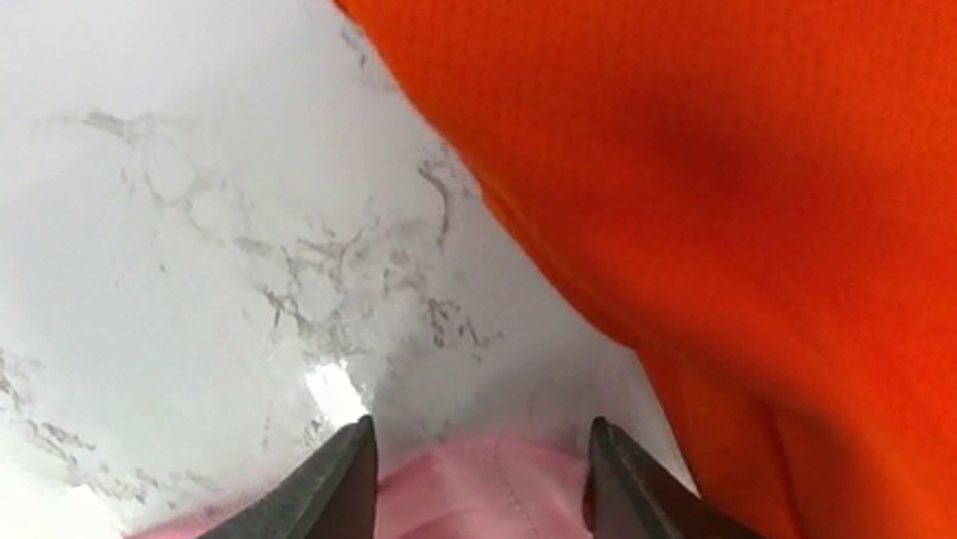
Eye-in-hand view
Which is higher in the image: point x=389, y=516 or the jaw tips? The jaw tips.
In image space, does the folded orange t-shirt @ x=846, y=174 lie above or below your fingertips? Above.
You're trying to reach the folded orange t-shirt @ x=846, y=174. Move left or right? Right.
